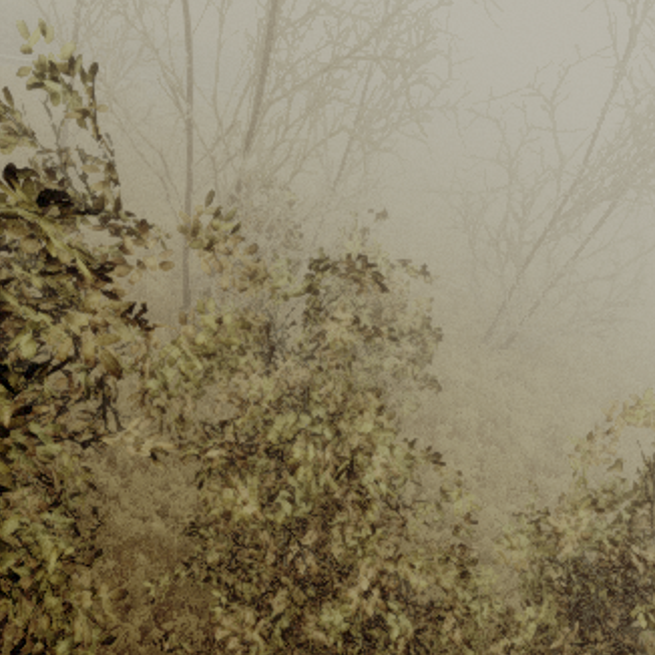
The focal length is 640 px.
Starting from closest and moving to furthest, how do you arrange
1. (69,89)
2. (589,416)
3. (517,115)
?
(69,89) < (589,416) < (517,115)

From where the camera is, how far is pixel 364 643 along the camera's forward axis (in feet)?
18.9

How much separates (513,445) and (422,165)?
56.0 feet

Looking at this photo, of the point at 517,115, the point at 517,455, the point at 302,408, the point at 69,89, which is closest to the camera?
the point at 69,89

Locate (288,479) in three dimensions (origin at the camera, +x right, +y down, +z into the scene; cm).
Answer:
(-33, 126, 527)

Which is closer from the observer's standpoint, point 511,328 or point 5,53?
point 511,328

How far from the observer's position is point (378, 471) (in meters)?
4.96

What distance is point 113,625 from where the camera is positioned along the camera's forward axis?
23.0 feet

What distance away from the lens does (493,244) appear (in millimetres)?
14908

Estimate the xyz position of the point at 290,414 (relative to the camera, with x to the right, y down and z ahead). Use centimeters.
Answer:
(-33, 78, 560)

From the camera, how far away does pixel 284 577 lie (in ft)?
18.4

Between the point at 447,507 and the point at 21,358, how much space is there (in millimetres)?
7892

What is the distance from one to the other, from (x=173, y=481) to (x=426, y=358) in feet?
13.5

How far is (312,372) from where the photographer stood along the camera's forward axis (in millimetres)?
6124

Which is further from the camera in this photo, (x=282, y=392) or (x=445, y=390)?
(x=445, y=390)

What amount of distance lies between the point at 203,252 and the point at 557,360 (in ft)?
45.4

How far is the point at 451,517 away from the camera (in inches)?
416

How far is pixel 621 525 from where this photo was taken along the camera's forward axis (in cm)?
557

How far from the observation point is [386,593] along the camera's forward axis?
5.76 meters

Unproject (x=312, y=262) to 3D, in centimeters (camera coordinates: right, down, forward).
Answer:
(-14, -56, 565)

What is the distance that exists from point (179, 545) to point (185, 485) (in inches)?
41.6

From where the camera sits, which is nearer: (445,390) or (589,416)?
(445,390)
